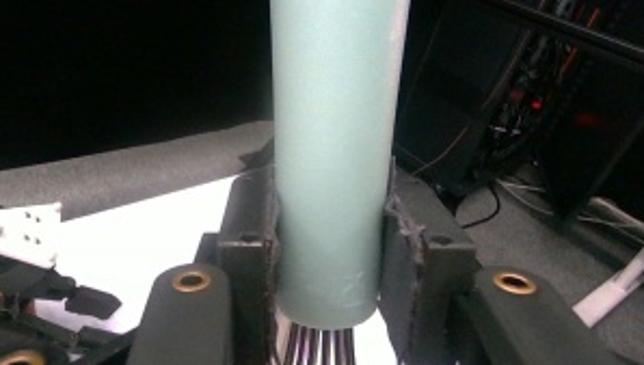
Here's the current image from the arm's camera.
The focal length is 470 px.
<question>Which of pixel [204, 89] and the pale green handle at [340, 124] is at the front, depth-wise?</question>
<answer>The pale green handle at [340, 124].</answer>
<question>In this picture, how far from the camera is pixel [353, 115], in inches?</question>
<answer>Roughly 3.3 inches.</answer>
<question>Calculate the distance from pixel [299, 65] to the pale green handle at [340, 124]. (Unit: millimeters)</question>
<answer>Roughly 12 millimeters.</answer>
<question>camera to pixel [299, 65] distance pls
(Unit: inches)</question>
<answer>Roughly 3.2 inches.</answer>
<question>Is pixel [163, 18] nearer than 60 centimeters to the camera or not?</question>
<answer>No.</answer>
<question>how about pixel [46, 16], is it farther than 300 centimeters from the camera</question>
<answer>No.</answer>
